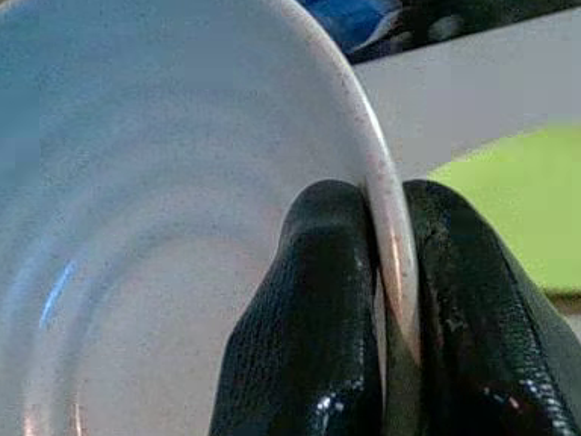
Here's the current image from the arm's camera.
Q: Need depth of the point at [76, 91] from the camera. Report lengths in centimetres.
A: roughly 14.9 cm
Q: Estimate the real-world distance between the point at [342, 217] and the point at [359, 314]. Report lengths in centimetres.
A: roughly 1.5 cm
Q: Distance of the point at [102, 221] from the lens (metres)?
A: roughly 0.159 m
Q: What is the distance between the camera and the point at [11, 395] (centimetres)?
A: roughly 15.7 cm
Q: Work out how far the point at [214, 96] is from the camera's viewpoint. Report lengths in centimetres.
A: roughly 13.6 cm
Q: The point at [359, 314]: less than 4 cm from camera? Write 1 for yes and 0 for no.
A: 0
